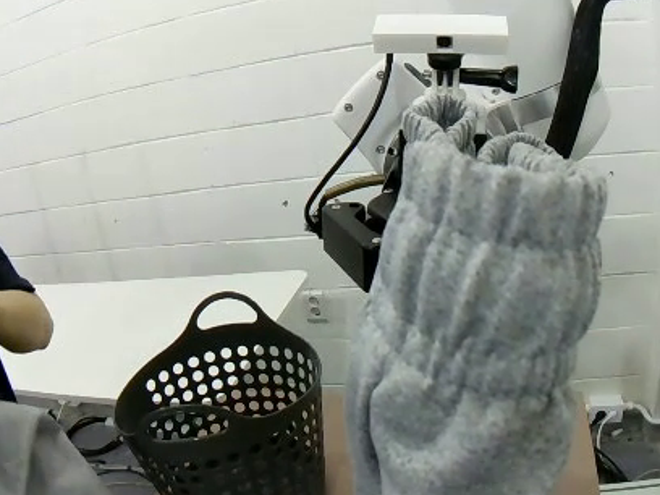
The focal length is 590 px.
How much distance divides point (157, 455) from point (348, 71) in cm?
138.0

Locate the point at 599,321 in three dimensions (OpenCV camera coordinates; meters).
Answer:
(0.863, 0.235, 1.733)

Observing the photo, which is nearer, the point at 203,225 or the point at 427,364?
the point at 427,364

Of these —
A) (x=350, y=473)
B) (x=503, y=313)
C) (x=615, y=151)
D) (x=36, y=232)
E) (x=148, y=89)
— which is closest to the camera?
(x=503, y=313)

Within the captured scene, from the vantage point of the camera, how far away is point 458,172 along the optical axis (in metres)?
0.079

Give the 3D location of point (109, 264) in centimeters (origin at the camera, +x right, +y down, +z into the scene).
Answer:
(-83.5, 6.2, 211.0)

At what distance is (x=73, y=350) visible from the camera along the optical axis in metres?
1.234

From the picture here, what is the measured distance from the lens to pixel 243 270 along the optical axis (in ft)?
6.437

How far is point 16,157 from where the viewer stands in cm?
206.0

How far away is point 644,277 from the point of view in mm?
1648

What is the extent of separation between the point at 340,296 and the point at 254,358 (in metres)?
1.153

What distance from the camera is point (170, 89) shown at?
1835mm

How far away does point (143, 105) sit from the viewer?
187.5 cm

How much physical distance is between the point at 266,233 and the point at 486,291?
1.834m

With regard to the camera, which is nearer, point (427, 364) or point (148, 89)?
point (427, 364)

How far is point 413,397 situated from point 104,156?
207.9 centimetres

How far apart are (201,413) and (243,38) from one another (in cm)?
136.4

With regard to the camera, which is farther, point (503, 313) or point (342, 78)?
point (342, 78)

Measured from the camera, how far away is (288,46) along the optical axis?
67.33 inches

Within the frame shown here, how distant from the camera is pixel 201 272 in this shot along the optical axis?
6.598ft

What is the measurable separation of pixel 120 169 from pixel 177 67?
42.3 centimetres

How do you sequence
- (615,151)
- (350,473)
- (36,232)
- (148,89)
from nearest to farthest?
(350,473), (615,151), (148,89), (36,232)

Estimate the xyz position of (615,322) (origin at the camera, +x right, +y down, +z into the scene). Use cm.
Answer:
(91.7, 24.1, 172.1)
